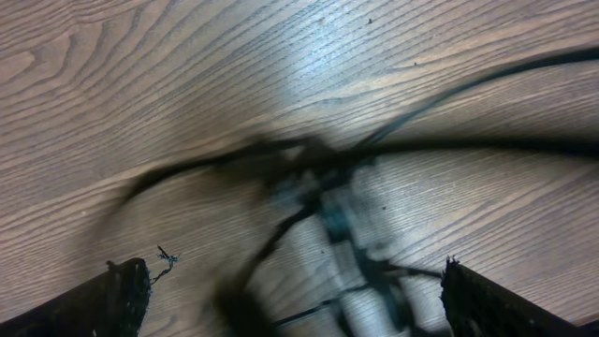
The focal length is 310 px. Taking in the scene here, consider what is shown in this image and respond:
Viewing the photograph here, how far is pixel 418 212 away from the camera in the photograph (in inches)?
12.44

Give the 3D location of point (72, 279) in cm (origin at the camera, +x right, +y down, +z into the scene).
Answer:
(-23.6, 11.5, 31.2)

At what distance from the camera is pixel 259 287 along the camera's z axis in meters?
0.328

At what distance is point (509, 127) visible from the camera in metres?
0.298

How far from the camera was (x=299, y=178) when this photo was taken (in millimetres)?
298

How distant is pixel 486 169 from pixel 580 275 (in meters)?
0.187

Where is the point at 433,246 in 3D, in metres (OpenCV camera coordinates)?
(0.144, 0.084, 0.327)

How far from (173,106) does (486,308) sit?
27.2 centimetres

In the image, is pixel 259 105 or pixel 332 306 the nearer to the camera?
pixel 259 105

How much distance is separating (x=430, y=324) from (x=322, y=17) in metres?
0.353

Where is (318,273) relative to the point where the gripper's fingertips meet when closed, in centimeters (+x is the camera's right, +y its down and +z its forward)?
(2.1, 7.9, 23.3)

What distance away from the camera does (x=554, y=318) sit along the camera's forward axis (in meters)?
0.062

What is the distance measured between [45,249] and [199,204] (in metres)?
0.163

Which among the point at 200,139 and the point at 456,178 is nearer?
the point at 200,139

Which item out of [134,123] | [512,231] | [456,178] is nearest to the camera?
[134,123]

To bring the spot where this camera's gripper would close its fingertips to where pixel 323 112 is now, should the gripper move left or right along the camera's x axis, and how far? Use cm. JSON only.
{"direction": "right", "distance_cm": 2.2}

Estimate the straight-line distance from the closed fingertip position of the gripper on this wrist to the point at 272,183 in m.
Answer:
0.206

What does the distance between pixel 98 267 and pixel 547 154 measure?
0.474m

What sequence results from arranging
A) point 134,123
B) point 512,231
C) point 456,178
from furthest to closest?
point 512,231, point 456,178, point 134,123

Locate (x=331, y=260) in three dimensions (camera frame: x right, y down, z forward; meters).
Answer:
(0.033, 0.098, 0.325)

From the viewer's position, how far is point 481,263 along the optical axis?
33.7 centimetres

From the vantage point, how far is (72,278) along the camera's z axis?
312 millimetres

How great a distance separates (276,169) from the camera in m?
0.295

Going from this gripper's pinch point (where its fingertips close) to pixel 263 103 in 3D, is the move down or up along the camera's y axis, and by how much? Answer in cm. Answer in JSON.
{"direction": "up", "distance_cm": 9.3}

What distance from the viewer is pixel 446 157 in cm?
30.2

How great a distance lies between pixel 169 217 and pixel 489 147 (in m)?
0.326

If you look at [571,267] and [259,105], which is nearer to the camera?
[259,105]
